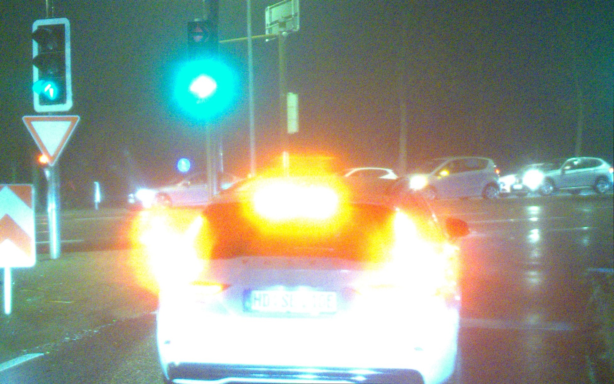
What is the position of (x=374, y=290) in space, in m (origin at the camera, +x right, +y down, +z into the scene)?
(0.38, 0.55, 5.92)

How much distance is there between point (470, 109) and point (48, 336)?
2240 inches

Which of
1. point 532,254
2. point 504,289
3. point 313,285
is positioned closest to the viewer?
point 313,285

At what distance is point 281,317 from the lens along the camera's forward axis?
597 cm

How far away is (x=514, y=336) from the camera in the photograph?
9.87 meters

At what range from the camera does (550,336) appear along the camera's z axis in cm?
982

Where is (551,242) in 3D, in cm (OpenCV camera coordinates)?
(445, 97, 1983)

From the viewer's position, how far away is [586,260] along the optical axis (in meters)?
16.6

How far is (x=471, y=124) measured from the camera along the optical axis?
219 feet

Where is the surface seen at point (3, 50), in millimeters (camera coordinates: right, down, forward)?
(-15074, -6857, 54845)

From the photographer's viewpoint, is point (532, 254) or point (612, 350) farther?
point (532, 254)

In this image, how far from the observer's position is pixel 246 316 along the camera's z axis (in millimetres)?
5944

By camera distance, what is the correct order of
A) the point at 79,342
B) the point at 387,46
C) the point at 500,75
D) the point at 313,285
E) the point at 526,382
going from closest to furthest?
the point at 313,285
the point at 526,382
the point at 79,342
the point at 387,46
the point at 500,75

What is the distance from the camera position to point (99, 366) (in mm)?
8407

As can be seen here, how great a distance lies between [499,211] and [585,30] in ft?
97.7

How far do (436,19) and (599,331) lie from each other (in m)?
43.0

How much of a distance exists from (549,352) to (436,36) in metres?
46.0

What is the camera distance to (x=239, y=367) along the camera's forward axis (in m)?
5.97

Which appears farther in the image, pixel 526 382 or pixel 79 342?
pixel 79 342

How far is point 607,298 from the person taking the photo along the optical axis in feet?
38.3

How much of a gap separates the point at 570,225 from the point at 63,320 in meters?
16.4

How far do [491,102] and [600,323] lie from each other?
56.8m

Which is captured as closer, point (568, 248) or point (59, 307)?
point (59, 307)
